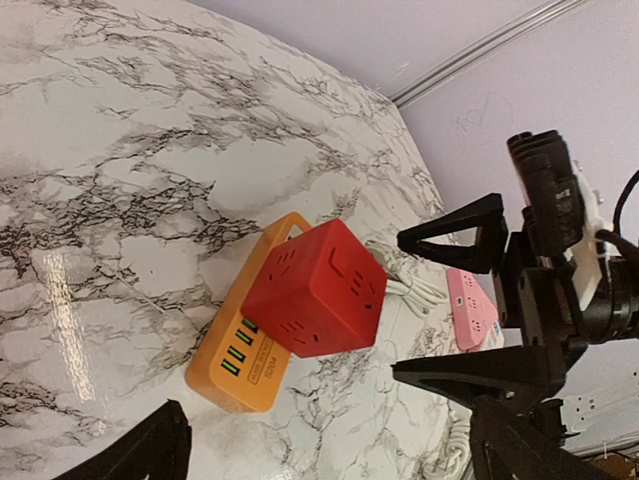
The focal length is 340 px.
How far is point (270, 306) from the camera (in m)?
0.18
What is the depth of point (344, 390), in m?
0.28
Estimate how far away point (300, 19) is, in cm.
45.1
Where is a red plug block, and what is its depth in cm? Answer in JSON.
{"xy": [316, 295], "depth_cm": 16.6}
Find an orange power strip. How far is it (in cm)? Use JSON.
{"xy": [238, 365], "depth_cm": 18.4}
